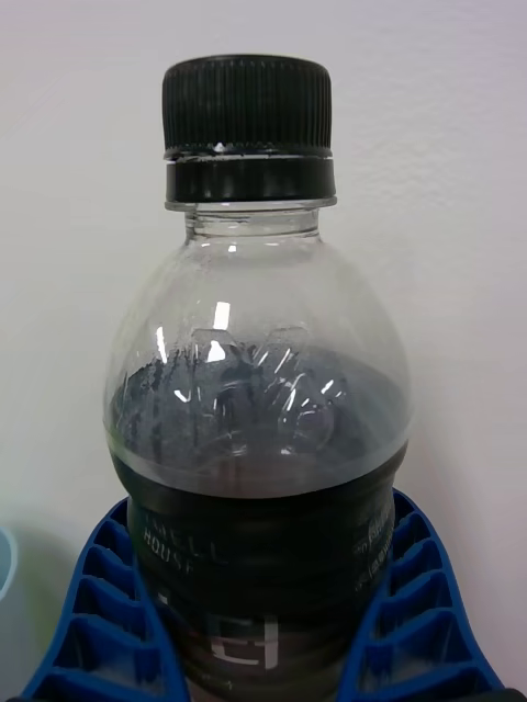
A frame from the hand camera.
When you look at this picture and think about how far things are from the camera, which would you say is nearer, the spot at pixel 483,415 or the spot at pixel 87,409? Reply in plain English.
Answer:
The spot at pixel 483,415 is closest.
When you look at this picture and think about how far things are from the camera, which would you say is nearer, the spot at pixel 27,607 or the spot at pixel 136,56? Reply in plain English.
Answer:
The spot at pixel 136,56 is closest.
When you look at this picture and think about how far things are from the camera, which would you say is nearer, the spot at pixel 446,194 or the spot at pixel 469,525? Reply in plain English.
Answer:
The spot at pixel 446,194 is closest.
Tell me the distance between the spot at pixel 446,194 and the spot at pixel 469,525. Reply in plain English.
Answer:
6.3 inches or so.
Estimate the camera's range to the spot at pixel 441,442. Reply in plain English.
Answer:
About 8.1 inches.
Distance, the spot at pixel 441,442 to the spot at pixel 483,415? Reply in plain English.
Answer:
The distance is about 0.9 inches.
